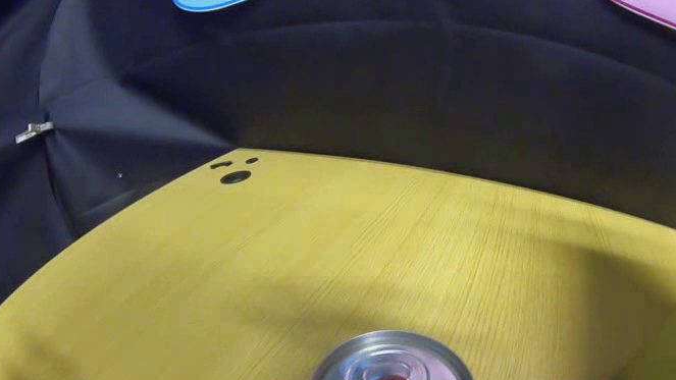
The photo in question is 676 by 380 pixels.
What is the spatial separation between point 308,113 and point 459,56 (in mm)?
265

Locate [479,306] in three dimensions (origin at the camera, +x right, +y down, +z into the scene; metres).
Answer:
(0.117, 0.105, 0.236)

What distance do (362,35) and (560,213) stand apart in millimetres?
367

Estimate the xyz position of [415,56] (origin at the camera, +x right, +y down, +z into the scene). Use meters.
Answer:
(0.087, -0.195, 0.374)

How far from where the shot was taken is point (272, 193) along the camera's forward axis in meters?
0.48

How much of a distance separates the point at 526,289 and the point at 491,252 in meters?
0.06

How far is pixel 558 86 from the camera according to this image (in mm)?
300

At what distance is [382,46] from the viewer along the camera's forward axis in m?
0.38

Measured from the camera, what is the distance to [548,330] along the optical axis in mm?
198

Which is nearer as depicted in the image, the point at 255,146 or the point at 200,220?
the point at 200,220

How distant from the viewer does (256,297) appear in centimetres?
27.6

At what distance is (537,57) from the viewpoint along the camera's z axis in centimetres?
29.3

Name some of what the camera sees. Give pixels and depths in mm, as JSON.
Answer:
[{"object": "desk", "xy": [220, 292], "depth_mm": 287}]

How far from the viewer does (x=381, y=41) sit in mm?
378

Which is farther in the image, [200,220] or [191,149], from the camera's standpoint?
[191,149]

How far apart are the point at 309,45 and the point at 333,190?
0.24 meters

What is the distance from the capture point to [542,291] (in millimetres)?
239

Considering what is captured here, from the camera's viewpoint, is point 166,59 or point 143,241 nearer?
point 143,241
